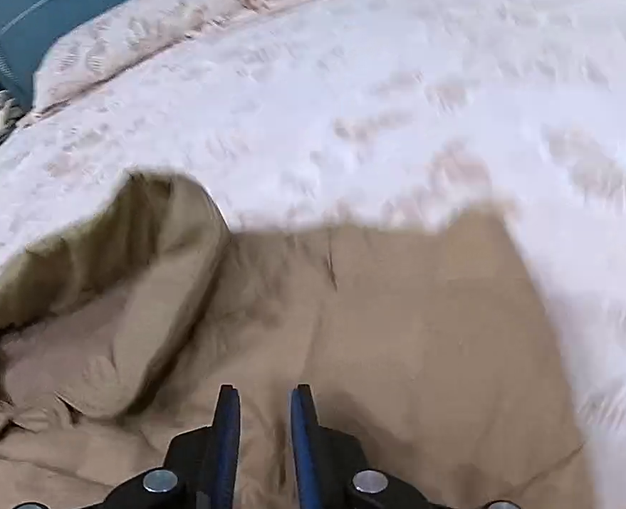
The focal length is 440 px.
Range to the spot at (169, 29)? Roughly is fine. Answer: Somewhere near 94 centimeters.
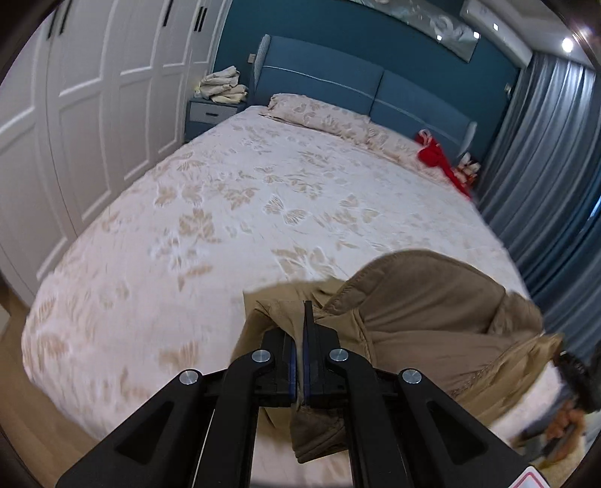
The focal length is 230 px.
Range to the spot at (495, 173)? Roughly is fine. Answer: Somewhere near 152 centimeters.
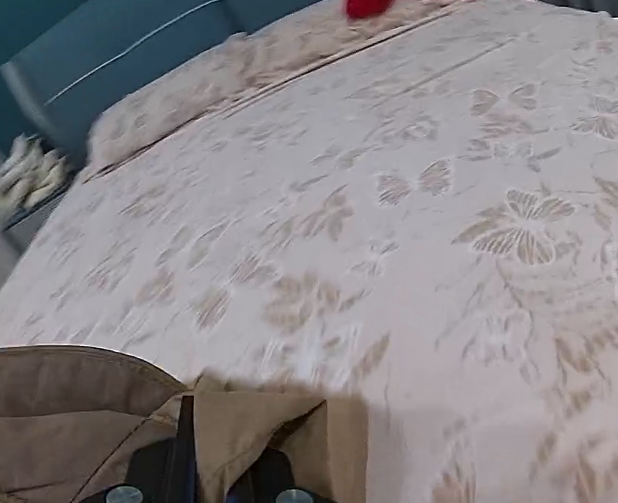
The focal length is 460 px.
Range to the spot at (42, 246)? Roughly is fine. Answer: Somewhere near 116 centimeters.
